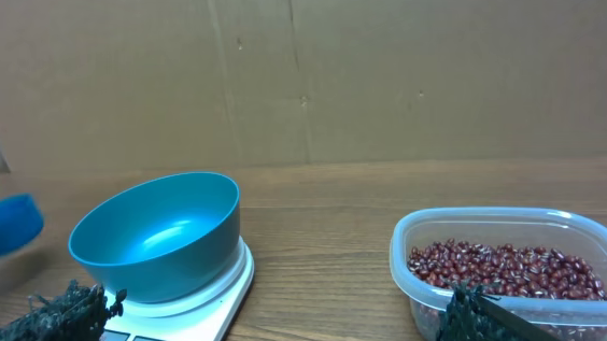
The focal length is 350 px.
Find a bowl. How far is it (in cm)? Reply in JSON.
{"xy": [154, 242], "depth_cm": 40.9}
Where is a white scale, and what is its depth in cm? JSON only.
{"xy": [164, 339], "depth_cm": 30.4}
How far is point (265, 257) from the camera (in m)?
0.423
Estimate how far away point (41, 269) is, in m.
0.475
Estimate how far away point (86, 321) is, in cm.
8.4
